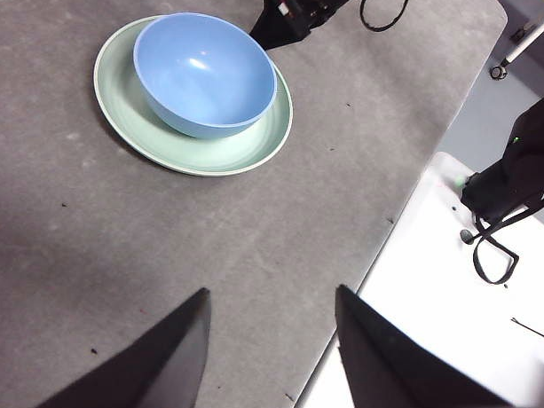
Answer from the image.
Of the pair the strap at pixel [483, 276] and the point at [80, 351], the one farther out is the strap at pixel [483, 276].
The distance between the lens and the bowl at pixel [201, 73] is 44.0 centimeters.
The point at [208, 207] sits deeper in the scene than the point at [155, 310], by 5.6 centimeters.
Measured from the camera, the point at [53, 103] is 37.1 centimeters away.
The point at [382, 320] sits 9.7 centimeters from the camera.
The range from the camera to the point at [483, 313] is 44.1 centimeters.
